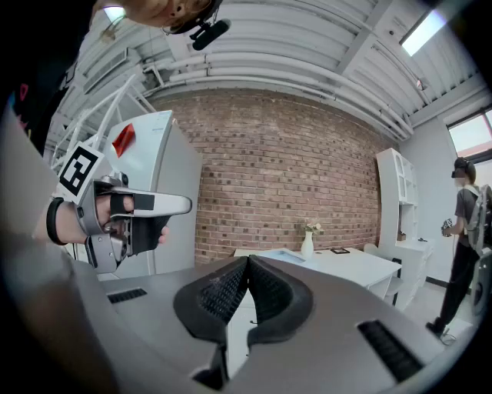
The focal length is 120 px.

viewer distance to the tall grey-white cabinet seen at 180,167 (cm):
65.5
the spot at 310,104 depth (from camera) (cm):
121.3
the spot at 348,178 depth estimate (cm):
111.2
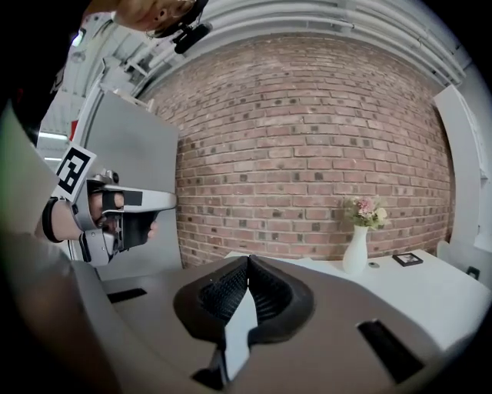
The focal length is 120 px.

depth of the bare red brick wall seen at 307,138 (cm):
51.5
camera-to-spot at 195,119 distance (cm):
71.1
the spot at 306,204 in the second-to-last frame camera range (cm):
105.9
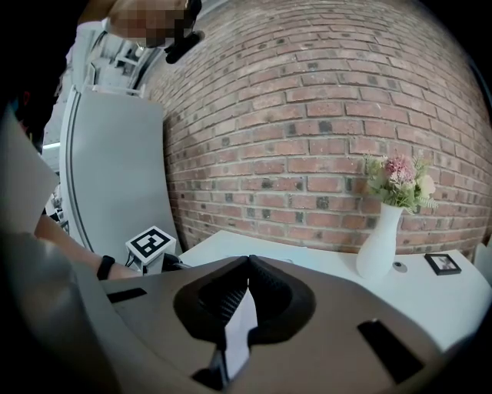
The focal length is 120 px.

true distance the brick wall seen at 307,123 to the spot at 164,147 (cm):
89.6
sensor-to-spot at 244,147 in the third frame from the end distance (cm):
109.9
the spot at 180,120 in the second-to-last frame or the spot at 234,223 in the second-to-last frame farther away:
spot at 180,120 in the second-to-last frame
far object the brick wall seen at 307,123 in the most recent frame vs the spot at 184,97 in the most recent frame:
spot at 184,97 in the most recent frame
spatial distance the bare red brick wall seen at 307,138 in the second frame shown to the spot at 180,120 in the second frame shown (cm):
93.4
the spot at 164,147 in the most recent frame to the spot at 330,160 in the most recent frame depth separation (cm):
39.4
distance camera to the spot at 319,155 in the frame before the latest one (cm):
50.1
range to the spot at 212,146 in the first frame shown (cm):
109.1
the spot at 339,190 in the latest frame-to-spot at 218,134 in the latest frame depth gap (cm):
15.6
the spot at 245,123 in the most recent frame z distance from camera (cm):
40.9
